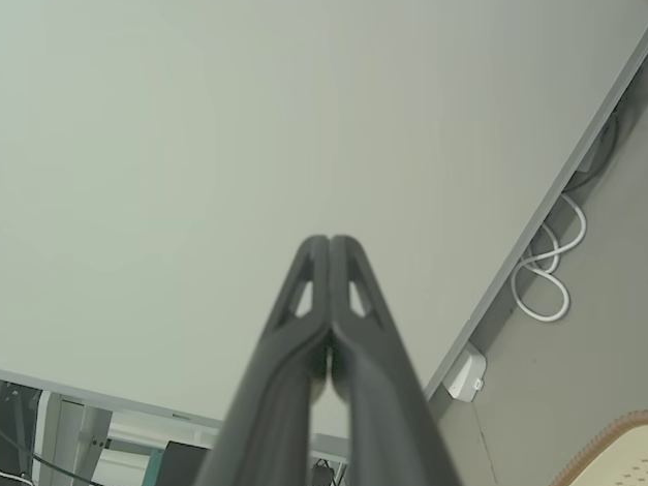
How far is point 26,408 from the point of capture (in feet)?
3.53

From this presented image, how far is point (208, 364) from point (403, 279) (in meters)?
0.38

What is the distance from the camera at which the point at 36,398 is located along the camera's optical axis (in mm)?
1038

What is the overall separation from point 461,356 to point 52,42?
2.673 ft

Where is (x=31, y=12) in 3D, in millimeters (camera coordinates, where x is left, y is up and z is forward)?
(353, 277, 596)

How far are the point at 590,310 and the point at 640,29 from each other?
1.265ft

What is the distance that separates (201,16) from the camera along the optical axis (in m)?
0.61

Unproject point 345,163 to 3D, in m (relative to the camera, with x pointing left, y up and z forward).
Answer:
(-0.030, 0.112, 0.713)

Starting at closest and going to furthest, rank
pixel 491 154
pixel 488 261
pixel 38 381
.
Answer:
pixel 491 154, pixel 488 261, pixel 38 381

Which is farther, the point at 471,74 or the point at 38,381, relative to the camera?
the point at 38,381

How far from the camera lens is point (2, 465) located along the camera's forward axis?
3.736ft

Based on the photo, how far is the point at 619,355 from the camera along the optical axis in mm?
642

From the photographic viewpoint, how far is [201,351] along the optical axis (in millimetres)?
883

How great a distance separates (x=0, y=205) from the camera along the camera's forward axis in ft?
2.38

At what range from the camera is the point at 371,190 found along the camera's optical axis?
73.7cm

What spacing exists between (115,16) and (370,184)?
0.39 m

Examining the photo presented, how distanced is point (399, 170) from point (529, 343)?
365mm

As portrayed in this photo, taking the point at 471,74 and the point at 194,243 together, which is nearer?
the point at 471,74

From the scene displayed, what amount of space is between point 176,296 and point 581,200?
0.67 m

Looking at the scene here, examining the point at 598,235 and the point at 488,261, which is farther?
the point at 488,261

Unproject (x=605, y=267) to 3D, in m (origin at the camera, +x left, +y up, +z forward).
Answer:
(-0.398, -0.035, 0.704)

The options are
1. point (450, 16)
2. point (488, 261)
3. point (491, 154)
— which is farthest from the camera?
point (488, 261)

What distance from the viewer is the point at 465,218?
2.517ft
